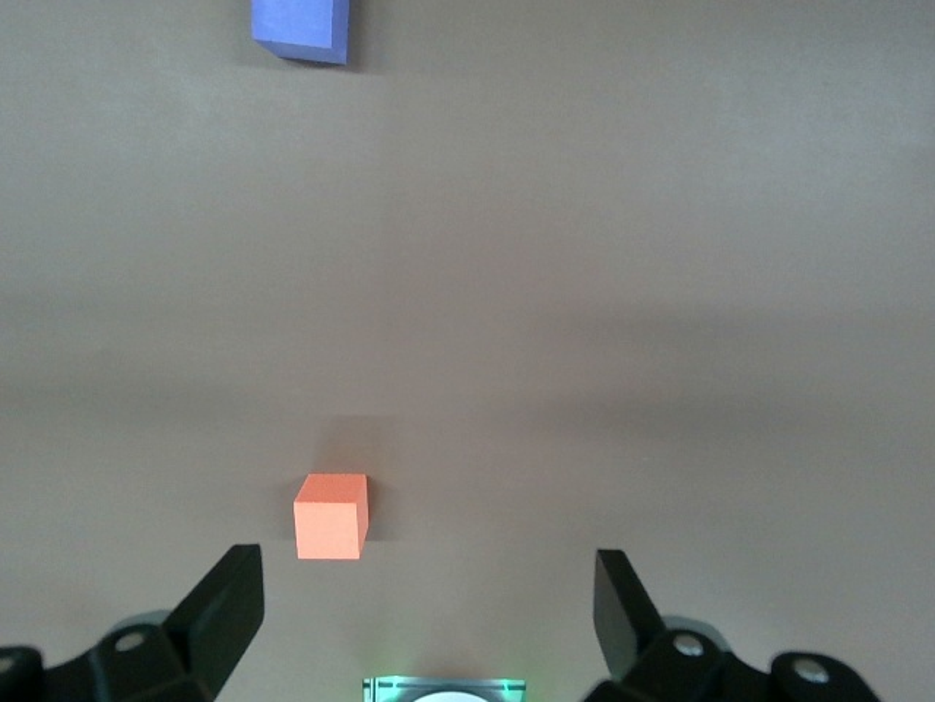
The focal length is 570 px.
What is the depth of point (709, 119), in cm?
50.0
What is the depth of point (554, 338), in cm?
55.4
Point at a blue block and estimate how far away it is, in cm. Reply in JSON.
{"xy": [307, 29], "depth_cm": 41.9}
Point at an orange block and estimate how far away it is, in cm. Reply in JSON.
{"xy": [332, 519], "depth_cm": 54.2}
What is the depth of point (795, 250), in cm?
53.6
